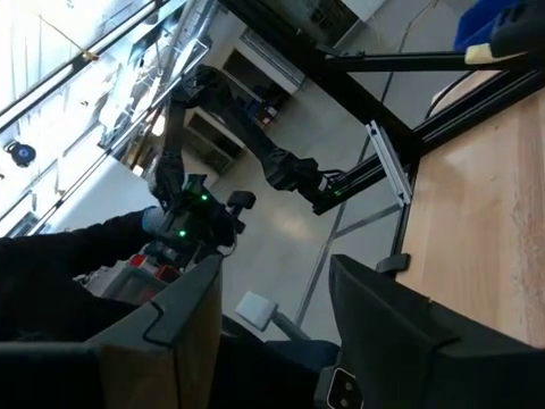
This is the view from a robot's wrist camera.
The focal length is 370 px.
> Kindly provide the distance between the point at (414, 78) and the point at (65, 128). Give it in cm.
Approximately 395.2 centimeters.
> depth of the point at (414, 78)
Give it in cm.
Approximately 330.7 centimeters.
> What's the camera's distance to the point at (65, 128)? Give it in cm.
Approximately 433.0 centimeters.
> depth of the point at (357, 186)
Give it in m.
Approximately 0.792 meters.
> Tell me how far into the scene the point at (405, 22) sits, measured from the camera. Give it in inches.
Approximately 173.9 inches.
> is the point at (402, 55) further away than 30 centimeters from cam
Yep.
